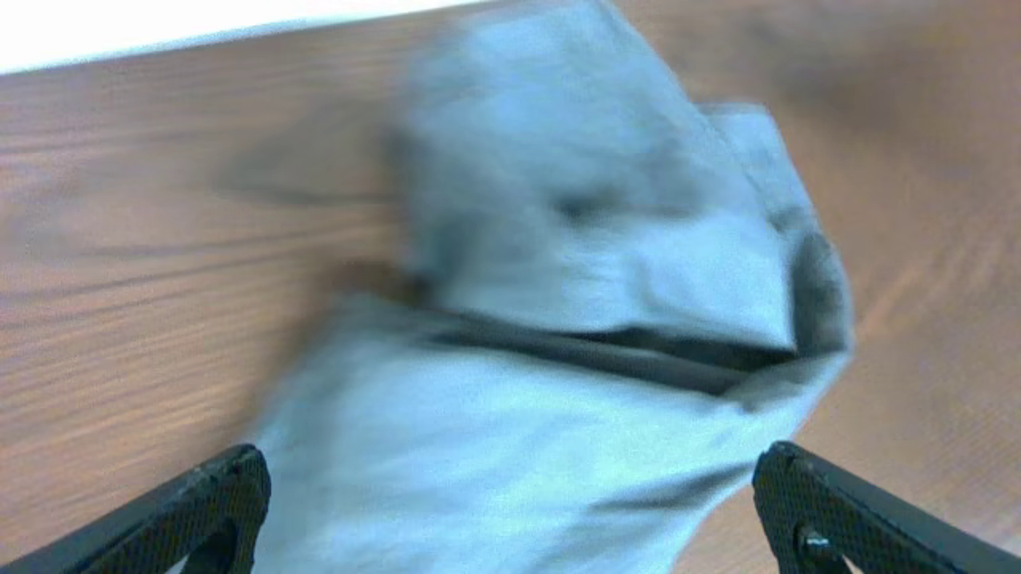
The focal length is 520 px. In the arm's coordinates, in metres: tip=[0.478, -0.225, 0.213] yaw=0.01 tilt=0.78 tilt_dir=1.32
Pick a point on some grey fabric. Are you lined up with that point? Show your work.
Grey fabric: pixel (512, 429)
Where the gripper would land if lowered straight down: (431, 453)
Error right in the image: about 0.036 m
Error up in the image: about 0.011 m
Image right, in the arm's axes = (cos(yaw), sin(yaw)) = (cos(0.01), sin(0.01)) = (1.000, 0.010)
Image up, in the arm's axes = (-sin(yaw), cos(yaw)) = (-0.010, 1.000)
Move = error right * image right + error up * image up = 0.036 * (1.000, 0.010) + 0.011 * (-0.010, 1.000) = (0.036, 0.011) m
Target = tip + move = (0.478, -0.225) + (0.036, 0.011) = (0.514, -0.214) m
Distance to move = sqrt(0.036^2 + 0.011^2) = 0.038 m
Lined up (within 0.02 m)? 0.038 >= 0.02, so no
